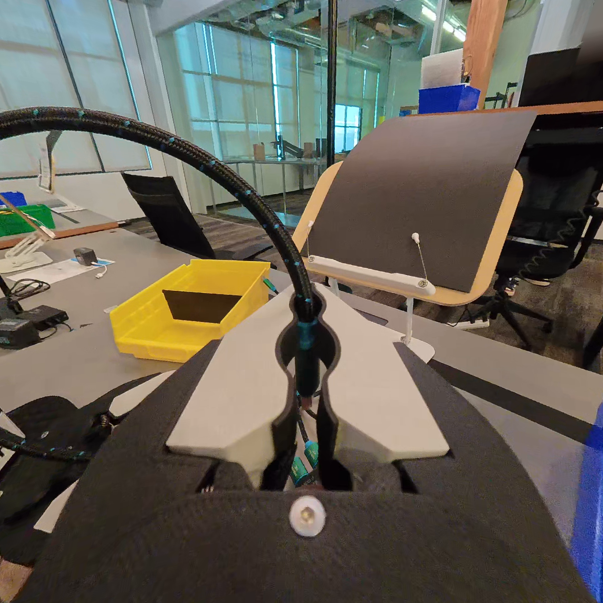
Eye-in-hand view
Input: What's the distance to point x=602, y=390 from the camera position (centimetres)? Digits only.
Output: 45.4
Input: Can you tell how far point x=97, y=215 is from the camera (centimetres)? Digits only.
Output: 193.9
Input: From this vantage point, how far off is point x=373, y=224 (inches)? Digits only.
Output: 19.7
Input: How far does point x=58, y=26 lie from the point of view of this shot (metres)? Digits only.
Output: 3.852
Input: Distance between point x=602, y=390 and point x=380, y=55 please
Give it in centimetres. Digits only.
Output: 574.3
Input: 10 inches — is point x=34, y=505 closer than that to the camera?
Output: yes
